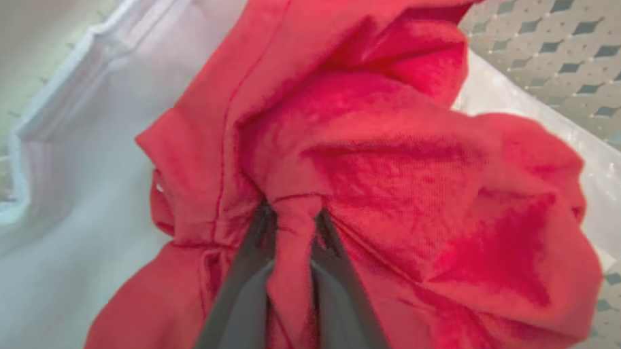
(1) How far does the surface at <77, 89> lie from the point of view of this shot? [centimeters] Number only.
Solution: 10
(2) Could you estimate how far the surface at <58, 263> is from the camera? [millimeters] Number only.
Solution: 121
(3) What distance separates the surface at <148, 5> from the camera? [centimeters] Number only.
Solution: 11
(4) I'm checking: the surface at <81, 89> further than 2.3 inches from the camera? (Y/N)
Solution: Y
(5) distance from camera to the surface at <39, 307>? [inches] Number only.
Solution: 5
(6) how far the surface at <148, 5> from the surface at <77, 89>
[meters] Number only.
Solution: 0.04
